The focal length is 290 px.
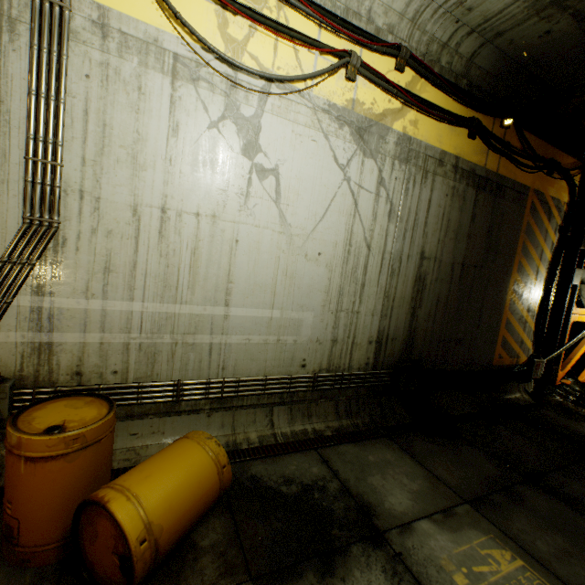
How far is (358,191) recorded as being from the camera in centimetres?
500

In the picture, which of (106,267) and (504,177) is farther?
(504,177)

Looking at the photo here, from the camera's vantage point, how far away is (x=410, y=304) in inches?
233

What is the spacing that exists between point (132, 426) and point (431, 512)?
405cm

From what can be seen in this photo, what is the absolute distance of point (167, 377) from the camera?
4133 mm

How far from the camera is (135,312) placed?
3842mm

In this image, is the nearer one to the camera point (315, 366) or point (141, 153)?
point (141, 153)

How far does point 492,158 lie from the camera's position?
20.6ft

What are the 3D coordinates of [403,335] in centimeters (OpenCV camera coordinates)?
(226, 88, 596)

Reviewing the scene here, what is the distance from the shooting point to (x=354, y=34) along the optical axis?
4.46m

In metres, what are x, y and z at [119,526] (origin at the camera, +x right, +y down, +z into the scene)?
(-1.31, 1.76, 2.21)

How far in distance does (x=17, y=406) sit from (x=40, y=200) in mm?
2403

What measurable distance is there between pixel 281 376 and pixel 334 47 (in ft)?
16.7

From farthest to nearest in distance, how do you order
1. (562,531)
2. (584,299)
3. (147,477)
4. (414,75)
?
(584,299) → (414,75) → (562,531) → (147,477)

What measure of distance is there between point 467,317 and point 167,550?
6.83 metres

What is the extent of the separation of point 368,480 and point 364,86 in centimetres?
599

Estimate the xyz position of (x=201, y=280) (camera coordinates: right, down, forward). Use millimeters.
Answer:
(-1284, -174, 4129)

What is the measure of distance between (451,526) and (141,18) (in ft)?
22.9

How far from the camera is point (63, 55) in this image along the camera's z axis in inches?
124

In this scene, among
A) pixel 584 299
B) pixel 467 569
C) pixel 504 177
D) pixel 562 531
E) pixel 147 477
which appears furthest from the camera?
pixel 584 299

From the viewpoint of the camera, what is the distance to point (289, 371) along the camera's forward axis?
496cm

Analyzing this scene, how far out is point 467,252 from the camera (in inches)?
252
